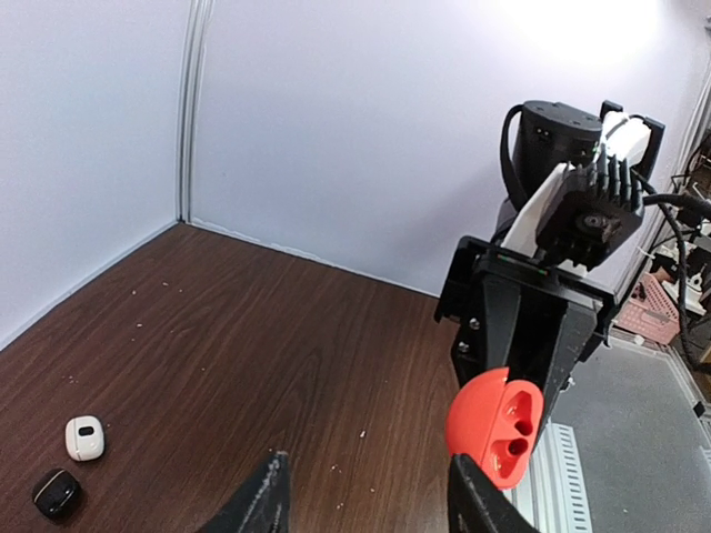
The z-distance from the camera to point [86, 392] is 14.3 inches.
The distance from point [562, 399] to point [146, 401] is 24.0 inches.
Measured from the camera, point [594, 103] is 21.6 inches away.
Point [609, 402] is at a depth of 21.3 inches.
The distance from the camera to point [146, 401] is 15.2 inches.
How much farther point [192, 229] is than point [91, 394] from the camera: 16.0 inches.
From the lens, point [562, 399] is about 21.0 inches away.
